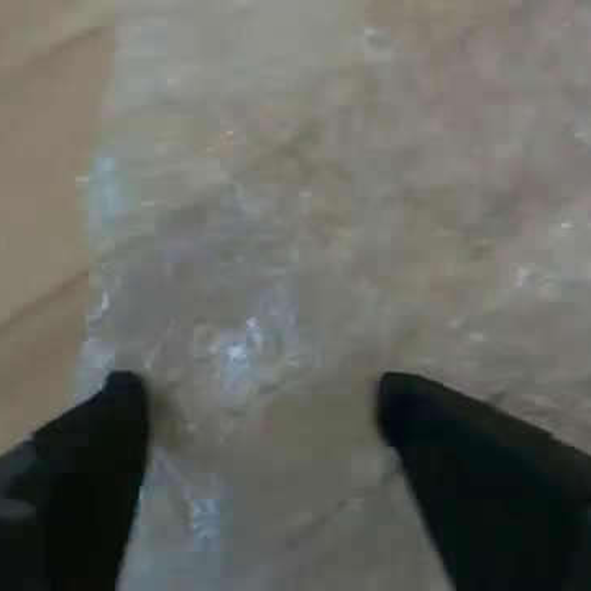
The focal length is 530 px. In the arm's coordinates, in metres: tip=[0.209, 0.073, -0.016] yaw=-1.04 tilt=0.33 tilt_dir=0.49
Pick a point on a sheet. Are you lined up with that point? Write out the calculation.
Sheet: pixel (253, 296)
Spot straight below the gripper: (273, 394)
Offset right in the picture ≈ -0.005 m
Offset up in the picture ≈ 0.021 m
Picture right, in the arm's axes = (cos(yaw), sin(yaw)) = (cos(-1.04), sin(-1.04)) = (0.506, -0.862)
Picture up, in the arm's axes = (-sin(yaw), cos(yaw)) = (0.862, 0.506)
Move = offset right × picture right + offset up × picture up = -0.005 × (0.506, -0.862) + 0.021 × (0.862, 0.506) = (0.016, 0.015) m
Goal = tip + move = (0.209, 0.073) + (0.016, 0.015) = (0.225, 0.088) m
Length of the move = √(0.016² + 0.015²) = 0.022 m
Lined up (within 0.02 m)? 0.022 ≥ 0.02, so no
